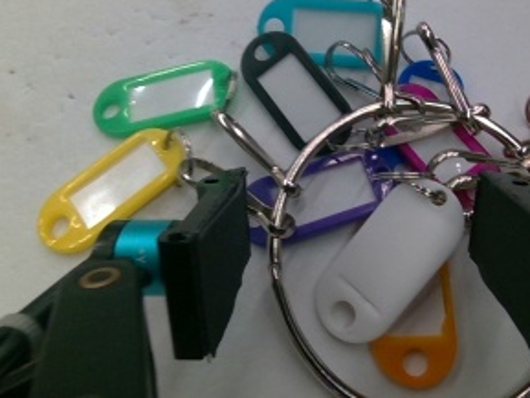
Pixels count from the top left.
how far the green tag @ column 164, row 99 from the yellow tag @ column 132, row 173
Approximately 28 millimeters.

What is the longest dimension of the green tag @ column 164, row 99?
Looks like 48 millimeters.

How far off is the green tag @ column 164, row 99 from whoever took this picture?
It's about 133 millimeters away.

